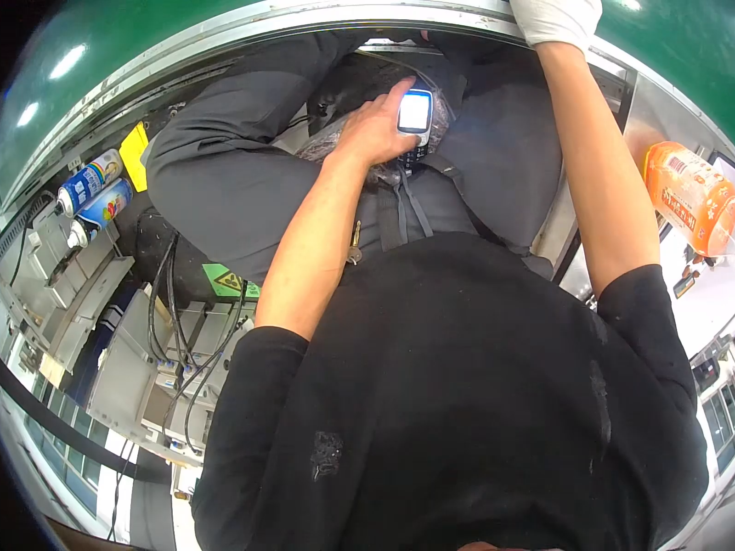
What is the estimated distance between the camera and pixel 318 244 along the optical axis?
0.290 metres

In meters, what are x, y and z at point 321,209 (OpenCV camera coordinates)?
(-0.051, -0.072, 0.299)

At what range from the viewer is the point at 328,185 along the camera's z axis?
1.002ft

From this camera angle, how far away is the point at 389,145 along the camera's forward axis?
1.066ft

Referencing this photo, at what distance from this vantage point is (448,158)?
12.82 inches

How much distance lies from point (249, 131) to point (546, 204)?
40.9 centimetres

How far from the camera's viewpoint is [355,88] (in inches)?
32.82

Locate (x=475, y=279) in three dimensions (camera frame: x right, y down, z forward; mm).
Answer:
(102, 4, 254)

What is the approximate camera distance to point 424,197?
34.2 cm

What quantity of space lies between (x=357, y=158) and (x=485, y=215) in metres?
0.165

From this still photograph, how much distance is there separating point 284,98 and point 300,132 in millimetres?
470

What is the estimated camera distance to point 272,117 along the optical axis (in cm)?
30.6

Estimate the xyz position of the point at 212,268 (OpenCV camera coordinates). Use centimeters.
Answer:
(-34.8, -1.5, 56.0)

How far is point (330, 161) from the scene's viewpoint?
0.320 meters

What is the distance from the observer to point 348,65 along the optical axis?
0.803m

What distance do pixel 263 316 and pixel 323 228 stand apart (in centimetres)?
11.1

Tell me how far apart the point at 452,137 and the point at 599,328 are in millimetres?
293
